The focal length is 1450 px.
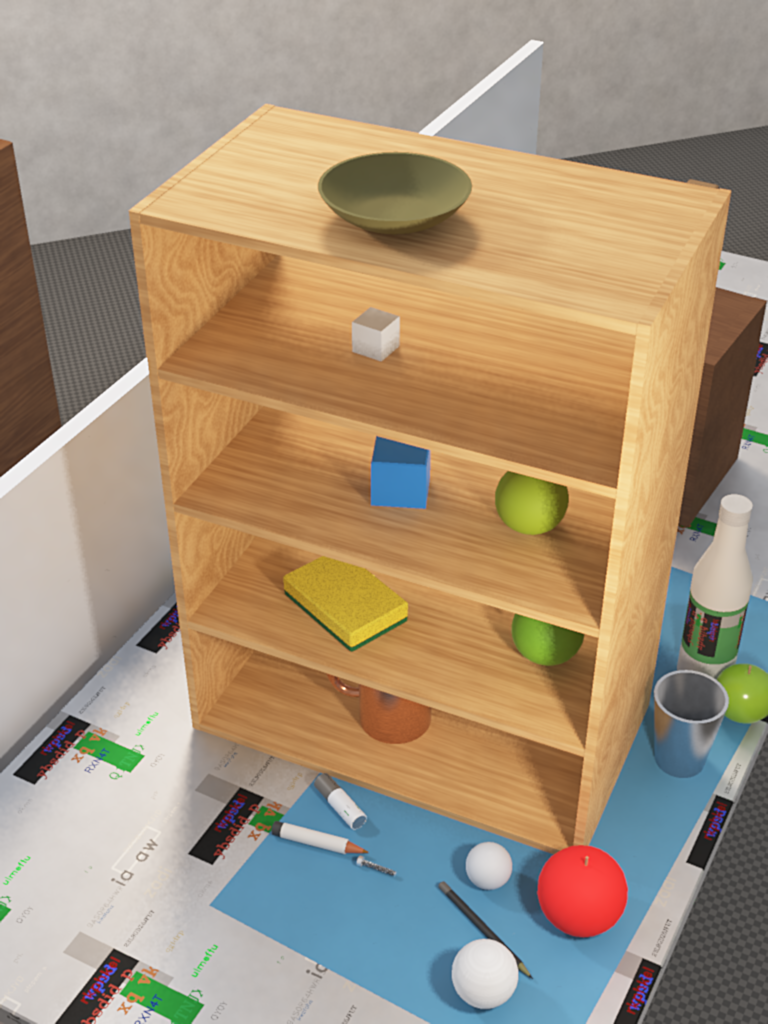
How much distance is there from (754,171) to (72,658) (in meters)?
2.888

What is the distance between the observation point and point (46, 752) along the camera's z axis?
1.481 metres

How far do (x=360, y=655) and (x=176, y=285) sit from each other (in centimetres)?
39.0

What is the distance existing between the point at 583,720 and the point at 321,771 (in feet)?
0.970

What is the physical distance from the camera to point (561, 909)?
1270 millimetres

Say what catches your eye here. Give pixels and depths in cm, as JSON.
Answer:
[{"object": "block", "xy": [399, 474], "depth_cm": 128.8}, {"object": "bolt", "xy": [372, 865], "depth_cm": 136.1}]

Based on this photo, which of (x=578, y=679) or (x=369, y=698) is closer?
(x=578, y=679)

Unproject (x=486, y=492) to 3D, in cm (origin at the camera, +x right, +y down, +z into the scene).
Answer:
(9.4, -1.8, 133.0)

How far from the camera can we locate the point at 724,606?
1.470 metres

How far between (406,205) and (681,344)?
24.1cm

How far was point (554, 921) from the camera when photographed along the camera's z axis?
128.2 centimetres

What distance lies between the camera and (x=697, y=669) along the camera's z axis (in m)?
1.532

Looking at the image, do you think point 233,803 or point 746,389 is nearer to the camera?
point 233,803

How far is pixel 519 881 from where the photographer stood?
4.443ft

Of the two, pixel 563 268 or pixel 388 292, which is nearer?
pixel 563 268

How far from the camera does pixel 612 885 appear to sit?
4.171 feet

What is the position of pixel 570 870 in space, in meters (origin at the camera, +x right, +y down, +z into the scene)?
(0.164, 0.315, 1.276)

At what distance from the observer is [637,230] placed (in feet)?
3.650
